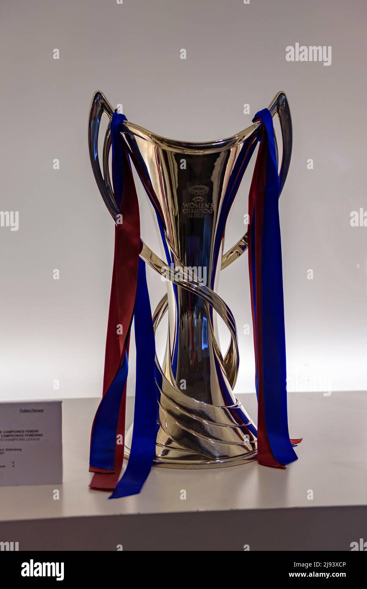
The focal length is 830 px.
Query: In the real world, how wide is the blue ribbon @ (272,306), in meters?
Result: I'd say 0.04 m.
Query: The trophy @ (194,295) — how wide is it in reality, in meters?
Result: Something like 0.27 m.
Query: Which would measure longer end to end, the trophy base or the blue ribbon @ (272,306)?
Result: In real life, the blue ribbon.
